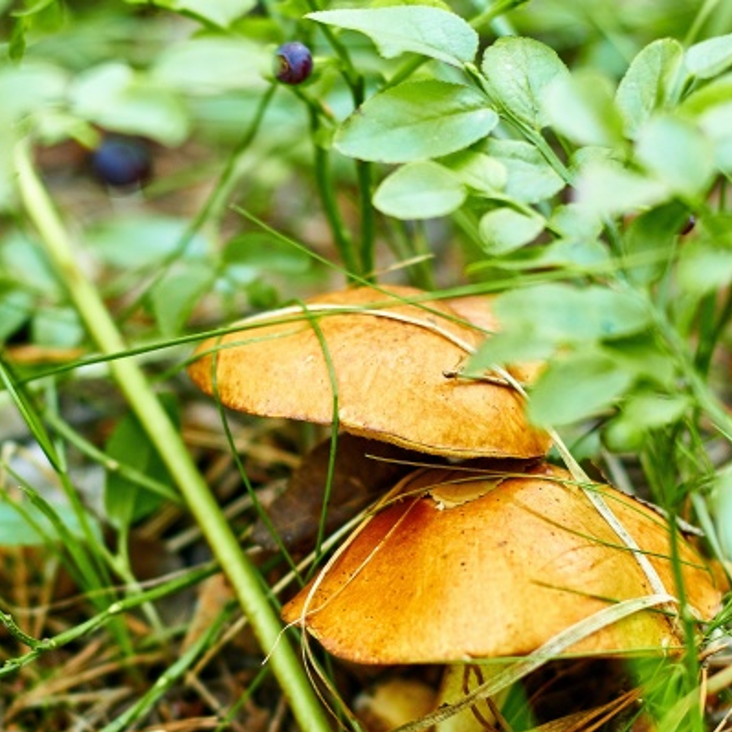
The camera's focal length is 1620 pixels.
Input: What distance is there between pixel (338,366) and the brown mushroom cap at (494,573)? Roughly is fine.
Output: 4 centimeters
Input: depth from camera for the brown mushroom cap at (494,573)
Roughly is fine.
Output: 25 centimeters
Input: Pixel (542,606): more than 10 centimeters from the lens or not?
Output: yes
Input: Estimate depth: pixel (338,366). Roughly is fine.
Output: 27 centimeters
